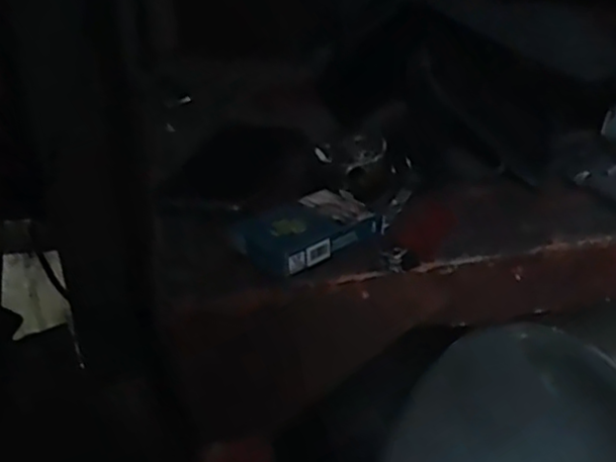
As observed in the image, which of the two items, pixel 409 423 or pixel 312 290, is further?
pixel 409 423

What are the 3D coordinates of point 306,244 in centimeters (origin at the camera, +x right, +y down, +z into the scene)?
(-0.1, 0.8, 45.1)

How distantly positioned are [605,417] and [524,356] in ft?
0.223

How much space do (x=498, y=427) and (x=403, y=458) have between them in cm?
9.3

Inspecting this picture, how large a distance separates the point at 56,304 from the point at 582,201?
771 mm

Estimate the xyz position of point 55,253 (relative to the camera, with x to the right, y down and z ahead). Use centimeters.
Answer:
(-34.3, 3.0, 101.7)

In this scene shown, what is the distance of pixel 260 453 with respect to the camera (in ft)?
1.698

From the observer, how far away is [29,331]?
1.053 metres

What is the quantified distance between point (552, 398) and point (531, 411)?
2.2 cm

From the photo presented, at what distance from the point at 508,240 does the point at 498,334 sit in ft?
0.351

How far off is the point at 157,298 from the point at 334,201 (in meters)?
0.587

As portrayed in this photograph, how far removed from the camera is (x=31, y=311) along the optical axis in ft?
3.435

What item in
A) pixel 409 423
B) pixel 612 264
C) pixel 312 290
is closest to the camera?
pixel 312 290

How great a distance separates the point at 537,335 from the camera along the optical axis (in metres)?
0.538

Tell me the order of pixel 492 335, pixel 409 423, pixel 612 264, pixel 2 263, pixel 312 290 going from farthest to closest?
pixel 2 263
pixel 409 423
pixel 492 335
pixel 612 264
pixel 312 290

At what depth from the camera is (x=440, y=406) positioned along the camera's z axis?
0.606 m

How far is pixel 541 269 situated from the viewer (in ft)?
1.599

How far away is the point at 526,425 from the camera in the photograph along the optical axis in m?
0.569

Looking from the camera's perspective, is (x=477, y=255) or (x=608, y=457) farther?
(x=608, y=457)

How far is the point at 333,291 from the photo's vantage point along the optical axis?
45.6 cm

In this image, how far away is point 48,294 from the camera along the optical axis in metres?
1.049

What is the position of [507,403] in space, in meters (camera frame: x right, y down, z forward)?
(0.153, 0.133, 0.575)
